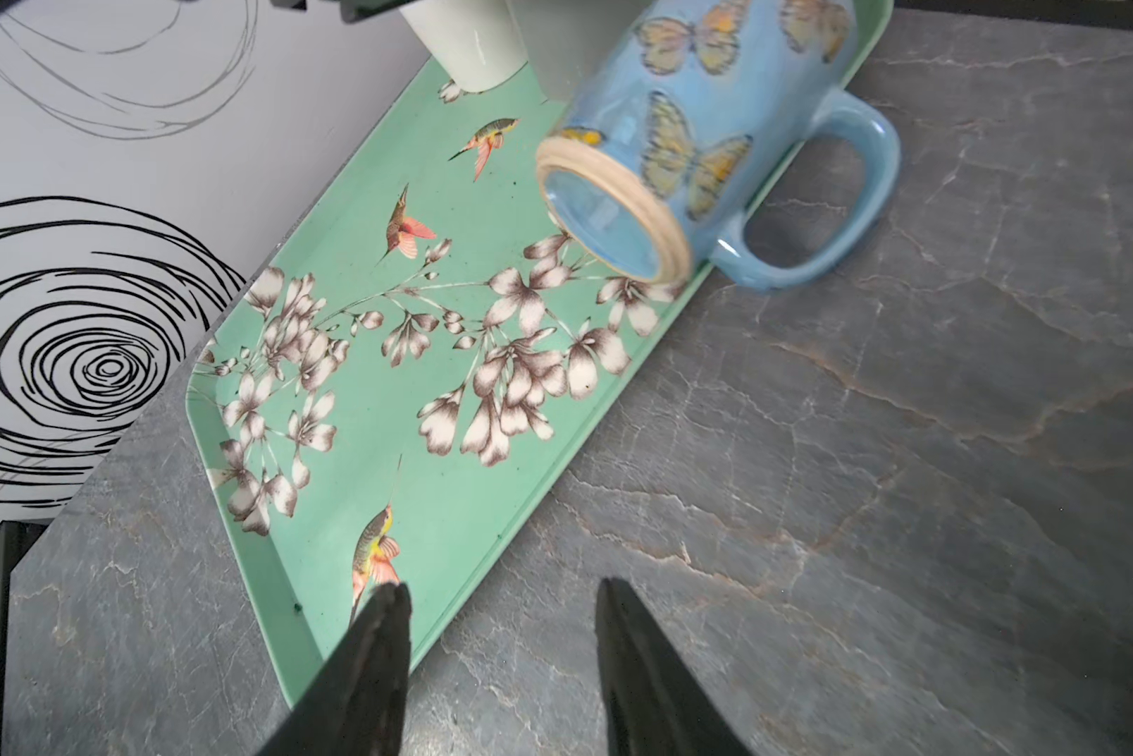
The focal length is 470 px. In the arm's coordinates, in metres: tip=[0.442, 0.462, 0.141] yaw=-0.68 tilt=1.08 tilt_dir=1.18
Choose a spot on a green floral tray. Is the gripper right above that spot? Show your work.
Green floral tray: at (401, 393)
Where the gripper would land: (639, 618)
Offset right in the image ≈ -0.125 m
Offset up in the image ≈ 0.114 m
Image right, in the arm's axes = (cos(yaw), sin(yaw)) = (cos(-0.68), sin(-0.68)) = (0.778, -0.629)
Image up, in the arm's axes = (-sin(yaw), cos(yaw)) = (0.629, 0.778)
Move = offset right × image right + offset up × image up = -0.125 × (0.778, -0.629) + 0.114 × (0.629, 0.778) = (-0.026, 0.167) m
Target = tip + move = (0.442, 0.462) + (-0.026, 0.167) = (0.416, 0.629) m
Length of the move = √((-0.026)² + 0.167²) = 0.169 m
Lined up (within 0.02 m)? 0.169 ≥ 0.02, so no
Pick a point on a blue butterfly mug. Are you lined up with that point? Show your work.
Blue butterfly mug: at (716, 84)
Where the gripper would land: (639, 618)
Offset right in the image ≈ 0.071 m
Offset up in the image ≈ 0.150 m
Image right, in the arm's axes = (cos(yaw), sin(yaw)) = (cos(-0.68), sin(-0.68)) = (0.778, -0.629)
Image up, in the arm's axes = (-sin(yaw), cos(yaw)) = (0.629, 0.778)
Move = offset right × image right + offset up × image up = 0.071 × (0.778, -0.629) + 0.150 × (0.629, 0.778) = (0.150, 0.072) m
Target = tip + move = (0.442, 0.462) + (0.150, 0.072) = (0.592, 0.534) m
Length of the move = √(0.150² + 0.072²) = 0.166 m
Lined up (within 0.02 m)? 0.166 ≥ 0.02, so no
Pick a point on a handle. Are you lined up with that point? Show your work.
Handle: at (843, 117)
Where the gripper would land: (639, 618)
Offset right in the image ≈ 0.115 m
Offset up in the image ≈ 0.156 m
Image right, in the arm's axes = (cos(yaw), sin(yaw)) = (cos(-0.68), sin(-0.68)) = (0.778, -0.629)
Image up, in the arm's axes = (-sin(yaw), cos(yaw)) = (0.629, 0.778)
Move = offset right × image right + offset up × image up = 0.115 × (0.778, -0.629) + 0.156 × (0.629, 0.778) = (0.188, 0.049) m
Target = tip + move = (0.442, 0.462) + (0.188, 0.049) = (0.630, 0.511) m
Length of the move = √(0.188² + 0.049²) = 0.194 m
Lined up (within 0.02 m)? 0.194 ≥ 0.02, so no
